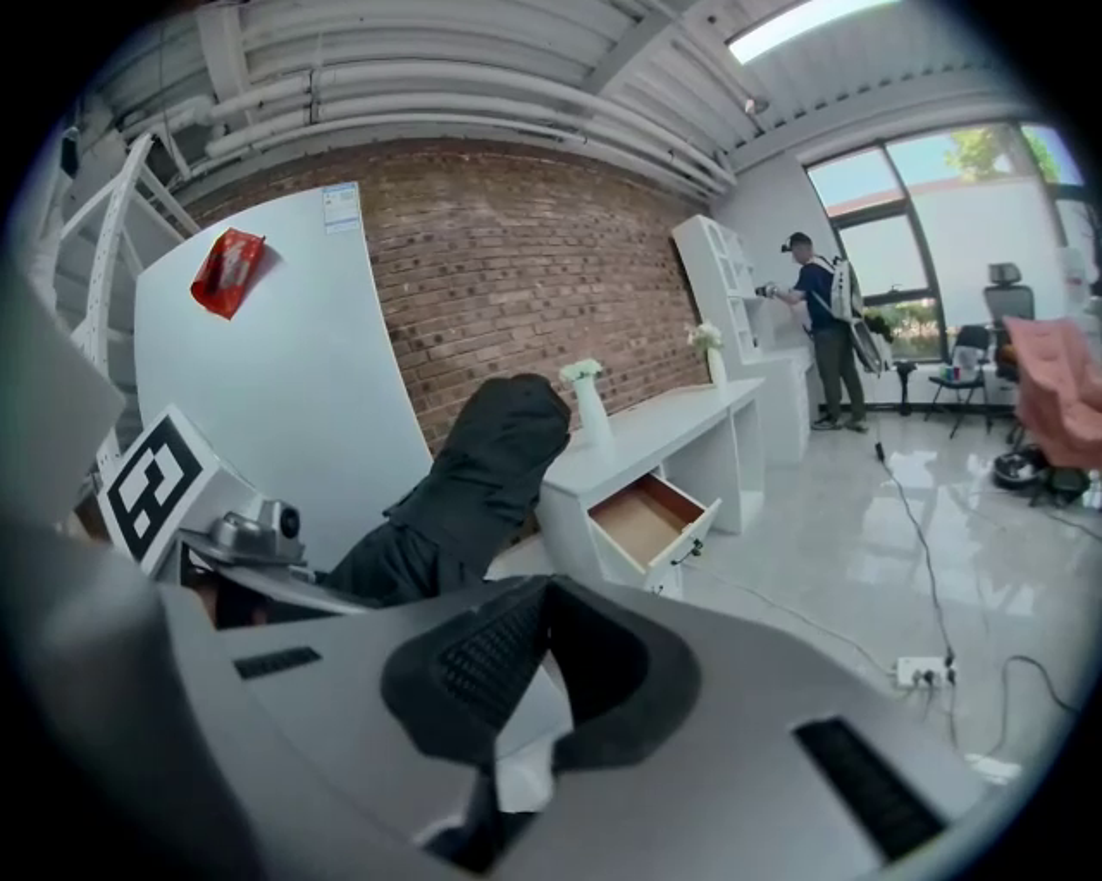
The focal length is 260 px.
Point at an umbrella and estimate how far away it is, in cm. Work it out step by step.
Position in the image: (469, 484)
Opposite edges: (426, 476), (508, 544)
Span in the image = sqrt((508 - 426)^2 + (544 - 476)^2) = 107 px
Real span: about 5.8 cm
Depth = focal length * real span / span in the image = 260 * 5.8 / 107 = 14.1 cm
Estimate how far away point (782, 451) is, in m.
1.553
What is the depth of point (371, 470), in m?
0.381
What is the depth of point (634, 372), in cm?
148.2
